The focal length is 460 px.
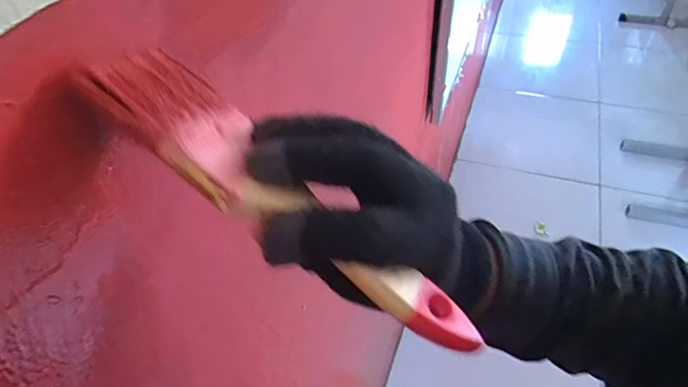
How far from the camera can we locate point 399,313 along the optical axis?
7.35 inches

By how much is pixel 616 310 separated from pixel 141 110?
281mm

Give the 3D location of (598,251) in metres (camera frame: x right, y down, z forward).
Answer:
(0.167, 0.038, 0.306)

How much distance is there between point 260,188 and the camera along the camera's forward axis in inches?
7.20

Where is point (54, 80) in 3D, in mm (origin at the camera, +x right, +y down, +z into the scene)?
(-111, -44, 178)

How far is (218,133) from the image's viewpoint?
0.640 feet

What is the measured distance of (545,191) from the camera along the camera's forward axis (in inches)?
72.42

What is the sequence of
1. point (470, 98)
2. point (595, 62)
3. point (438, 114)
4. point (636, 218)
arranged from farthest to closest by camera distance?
1. point (595, 62)
2. point (470, 98)
3. point (636, 218)
4. point (438, 114)

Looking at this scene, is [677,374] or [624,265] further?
[624,265]

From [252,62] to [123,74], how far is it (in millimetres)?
140

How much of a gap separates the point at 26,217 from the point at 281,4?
8.96 inches

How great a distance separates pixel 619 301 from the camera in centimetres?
28.1

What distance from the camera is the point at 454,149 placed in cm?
202.8

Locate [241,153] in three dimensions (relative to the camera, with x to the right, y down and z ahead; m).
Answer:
(-0.043, -0.017, 0.193)

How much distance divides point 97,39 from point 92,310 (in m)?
0.13

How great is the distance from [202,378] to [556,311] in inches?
43.98

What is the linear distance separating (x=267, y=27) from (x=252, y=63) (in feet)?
0.10

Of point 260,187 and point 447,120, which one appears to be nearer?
point 260,187

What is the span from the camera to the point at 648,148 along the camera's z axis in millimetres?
1976

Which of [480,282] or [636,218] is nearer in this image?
[480,282]

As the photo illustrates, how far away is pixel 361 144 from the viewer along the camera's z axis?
194 millimetres

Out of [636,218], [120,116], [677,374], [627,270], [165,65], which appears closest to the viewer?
[120,116]

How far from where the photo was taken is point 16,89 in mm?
168
